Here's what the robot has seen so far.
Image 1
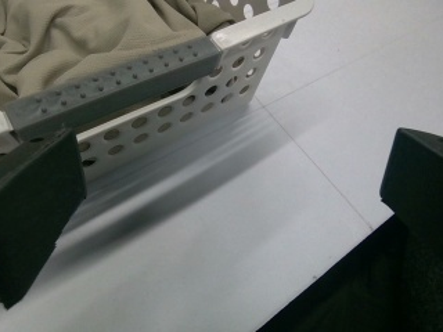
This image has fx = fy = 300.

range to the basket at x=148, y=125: 15.5 cm
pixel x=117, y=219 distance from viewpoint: 16.3 cm
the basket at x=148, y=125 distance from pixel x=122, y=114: 1.9 cm
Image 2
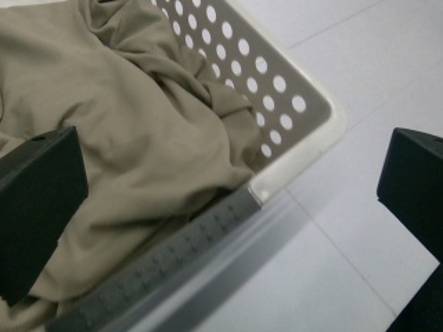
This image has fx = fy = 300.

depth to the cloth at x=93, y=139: 15.4 cm
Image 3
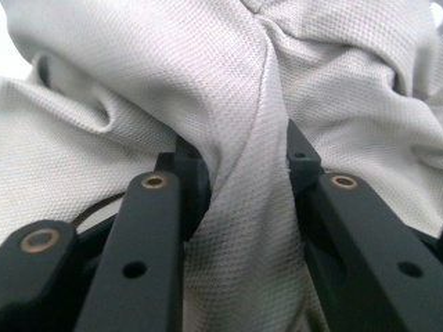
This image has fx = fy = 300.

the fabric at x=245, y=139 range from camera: 8.5 cm
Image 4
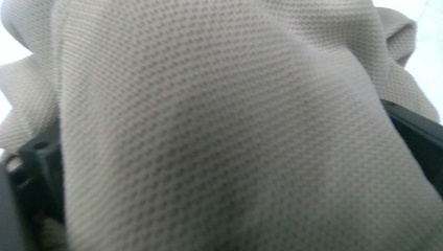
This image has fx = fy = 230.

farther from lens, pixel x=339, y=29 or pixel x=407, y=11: pixel x=407, y=11
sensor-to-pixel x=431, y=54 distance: 12.2 cm
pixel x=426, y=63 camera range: 12.0 cm
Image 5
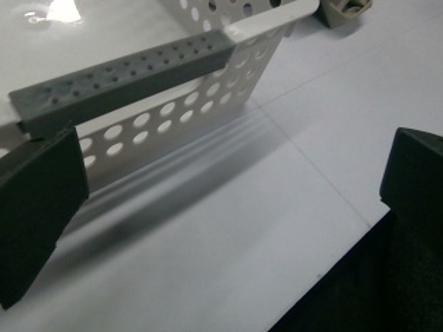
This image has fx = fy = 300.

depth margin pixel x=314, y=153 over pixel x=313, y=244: 3.5 cm
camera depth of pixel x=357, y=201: 19.5 cm
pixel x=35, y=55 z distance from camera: 19.3 cm
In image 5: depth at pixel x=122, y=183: 16.5 cm
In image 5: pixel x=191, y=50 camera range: 10.8 cm
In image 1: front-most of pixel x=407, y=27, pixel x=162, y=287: pixel x=162, y=287
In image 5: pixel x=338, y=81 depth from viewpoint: 25.2 cm
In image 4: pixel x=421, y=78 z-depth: 11.8 cm
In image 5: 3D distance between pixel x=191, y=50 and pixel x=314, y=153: 12.9 cm
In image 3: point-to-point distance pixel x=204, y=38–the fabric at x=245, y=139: 3.4 cm
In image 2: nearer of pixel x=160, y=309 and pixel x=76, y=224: pixel x=76, y=224
